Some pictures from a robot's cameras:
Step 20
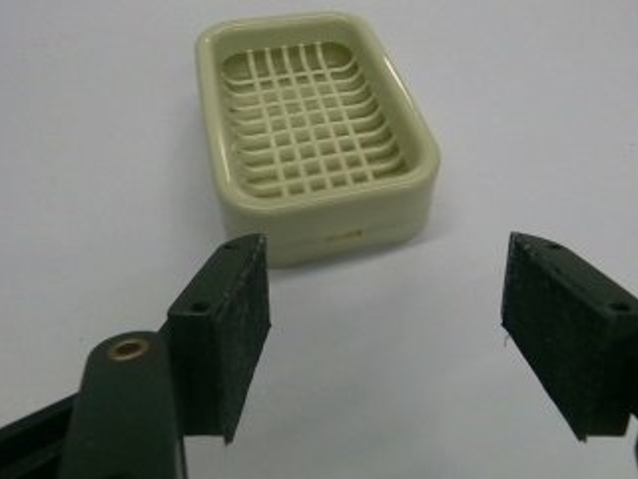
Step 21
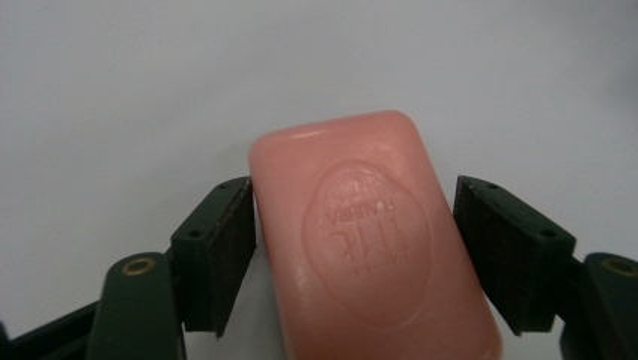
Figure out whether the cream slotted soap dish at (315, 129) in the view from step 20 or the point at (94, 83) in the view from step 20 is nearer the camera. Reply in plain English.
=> The cream slotted soap dish at (315, 129) in the view from step 20 is closer to the camera.
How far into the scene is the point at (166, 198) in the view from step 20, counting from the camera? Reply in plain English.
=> Roughly 190 millimeters.
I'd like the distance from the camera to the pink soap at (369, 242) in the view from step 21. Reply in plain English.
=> It's roughly 83 millimeters from the lens.
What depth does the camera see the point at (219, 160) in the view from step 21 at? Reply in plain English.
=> Close to 120 millimeters.
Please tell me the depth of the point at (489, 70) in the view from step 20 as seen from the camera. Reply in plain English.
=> 242 millimeters from the camera.
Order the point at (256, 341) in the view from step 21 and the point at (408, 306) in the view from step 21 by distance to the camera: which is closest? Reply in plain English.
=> The point at (408, 306) in the view from step 21 is closer.
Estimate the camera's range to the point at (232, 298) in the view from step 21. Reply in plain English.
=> Depth: 77 millimeters.
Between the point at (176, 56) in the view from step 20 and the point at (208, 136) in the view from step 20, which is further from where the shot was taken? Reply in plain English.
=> I think the point at (176, 56) in the view from step 20.
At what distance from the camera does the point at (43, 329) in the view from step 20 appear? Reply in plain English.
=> It's 157 millimeters away.
